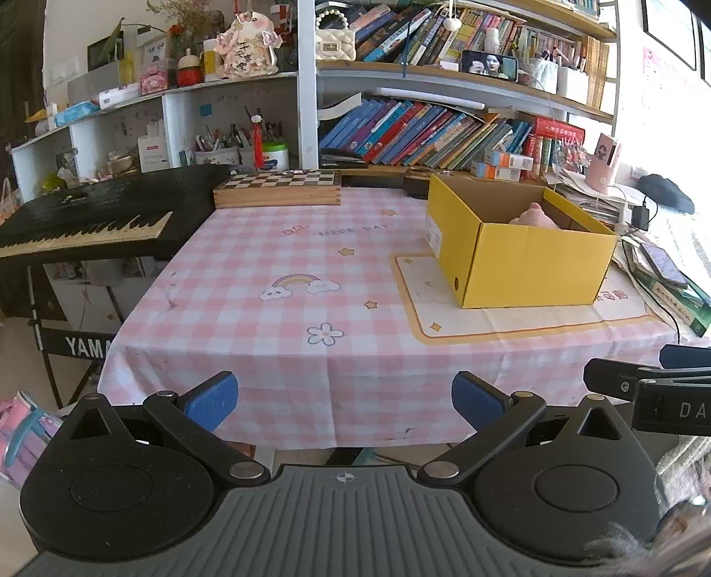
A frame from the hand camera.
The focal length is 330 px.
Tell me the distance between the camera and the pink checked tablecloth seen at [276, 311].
The pink checked tablecloth seen at [276, 311] sits 40.0 centimeters from the camera.
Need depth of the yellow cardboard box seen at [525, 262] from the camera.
The estimated depth of the yellow cardboard box seen at [525, 262] from the camera is 36.5 centimeters.
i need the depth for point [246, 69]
In this image, the depth of point [246, 69] is roughly 63.9 centimeters.
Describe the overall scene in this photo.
A table with a patterned cloth stands in a cluttered room, with an open box and a checkered board on top of it. Shelves full of books and small items rise behind it, and an electronic keyboard sits on a stand to the left. Dark gripper jaws with blue pads reach in from the bottom of the view.
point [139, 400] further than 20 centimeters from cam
Yes.
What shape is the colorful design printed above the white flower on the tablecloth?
It is a rainbow arch with a cloud at each end.
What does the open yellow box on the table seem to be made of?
It seems to be made of cardboard.
